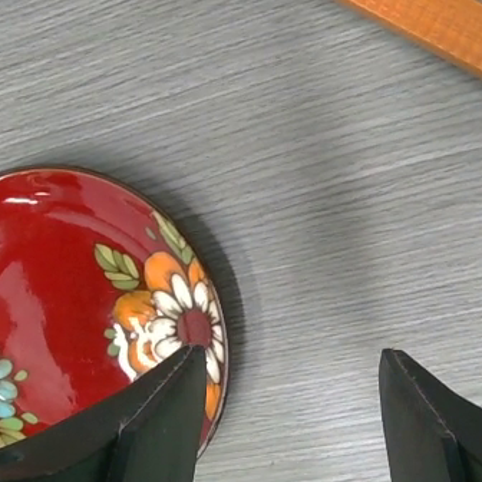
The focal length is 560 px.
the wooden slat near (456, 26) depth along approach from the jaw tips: 11 cm
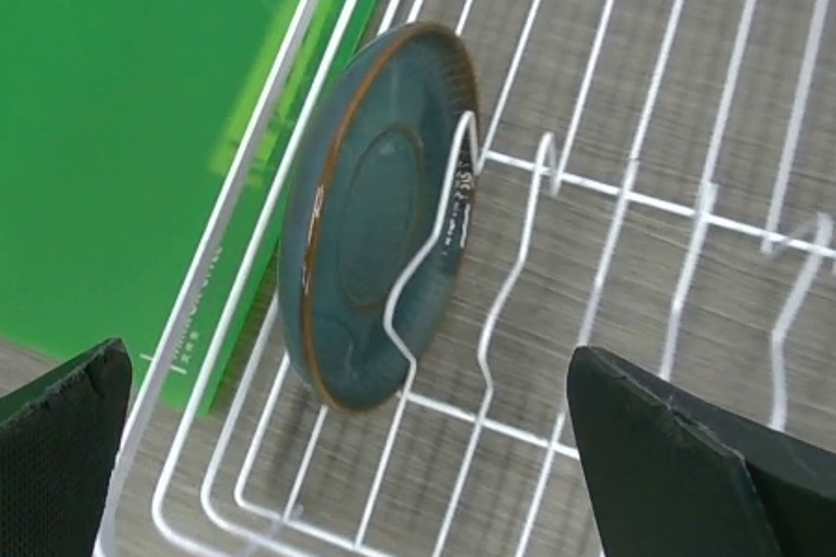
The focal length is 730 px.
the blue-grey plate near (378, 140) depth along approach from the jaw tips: 11 cm
